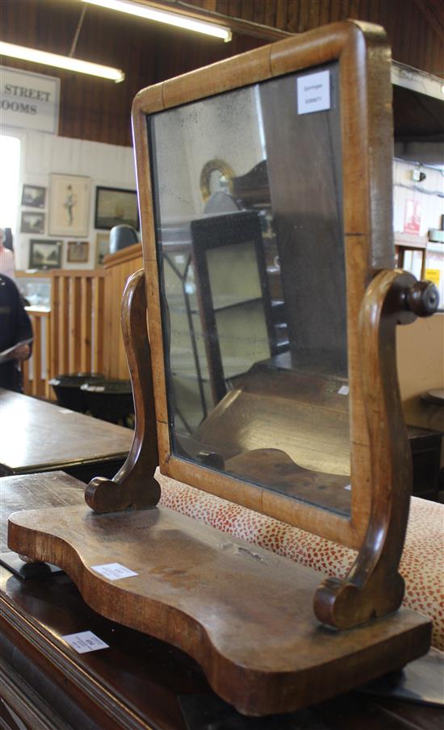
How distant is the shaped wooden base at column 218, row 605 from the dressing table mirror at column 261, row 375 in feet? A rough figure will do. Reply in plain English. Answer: Roughly 1 foot in a straight line.
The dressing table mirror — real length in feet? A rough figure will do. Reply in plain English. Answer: It comes to about 2 feet.
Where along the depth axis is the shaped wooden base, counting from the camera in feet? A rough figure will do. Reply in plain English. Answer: Looks like 4 feet.
